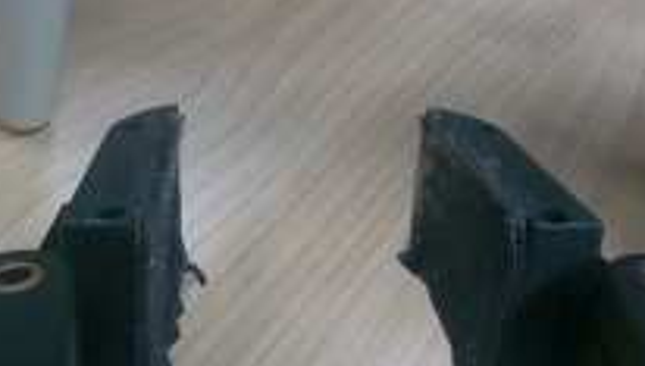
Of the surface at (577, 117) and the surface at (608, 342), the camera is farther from the surface at (577, 117).
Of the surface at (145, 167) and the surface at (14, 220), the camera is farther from the surface at (14, 220).
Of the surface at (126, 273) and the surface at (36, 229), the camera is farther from the surface at (36, 229).
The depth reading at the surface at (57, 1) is 14.7 cm.
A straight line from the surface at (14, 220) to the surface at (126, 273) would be 10.7 cm long.
